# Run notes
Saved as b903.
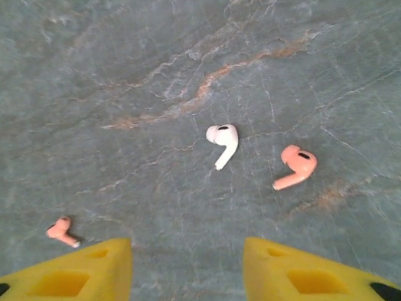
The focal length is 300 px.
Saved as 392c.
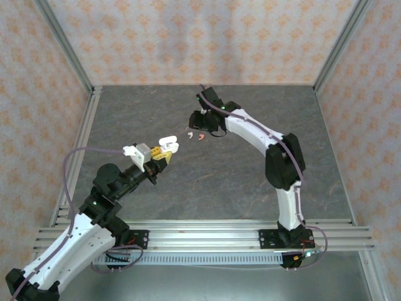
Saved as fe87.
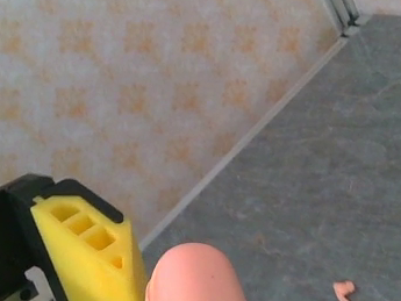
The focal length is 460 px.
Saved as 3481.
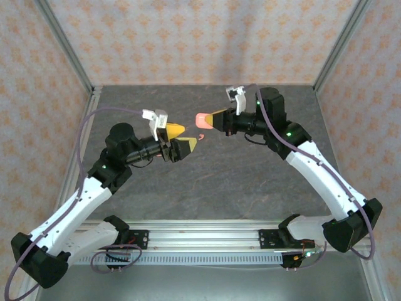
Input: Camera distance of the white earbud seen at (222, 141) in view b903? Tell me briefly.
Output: I'd say 20.8 cm.
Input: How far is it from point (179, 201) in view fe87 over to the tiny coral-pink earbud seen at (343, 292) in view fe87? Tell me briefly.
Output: Approximately 42.5 cm.
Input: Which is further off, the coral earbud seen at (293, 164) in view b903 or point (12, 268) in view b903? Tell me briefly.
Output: I'd go with point (12, 268) in view b903.
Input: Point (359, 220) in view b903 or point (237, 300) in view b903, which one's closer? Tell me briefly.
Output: That would be point (359, 220) in view b903.
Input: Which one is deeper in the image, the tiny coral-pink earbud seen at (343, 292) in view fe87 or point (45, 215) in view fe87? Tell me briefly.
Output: The tiny coral-pink earbud seen at (343, 292) in view fe87, I'd say.
